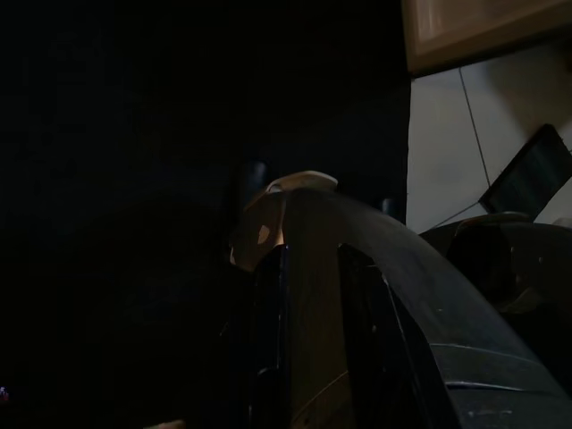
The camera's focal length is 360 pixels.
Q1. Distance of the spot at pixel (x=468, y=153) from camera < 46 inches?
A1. Yes

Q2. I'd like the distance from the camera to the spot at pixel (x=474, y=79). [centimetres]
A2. 72 centimetres

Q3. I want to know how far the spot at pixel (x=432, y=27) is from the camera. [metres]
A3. 0.56 metres

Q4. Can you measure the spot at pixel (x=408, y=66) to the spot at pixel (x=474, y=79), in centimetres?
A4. 18 centimetres

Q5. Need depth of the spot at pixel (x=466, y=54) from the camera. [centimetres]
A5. 49 centimetres

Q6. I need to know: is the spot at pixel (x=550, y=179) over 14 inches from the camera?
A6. Yes

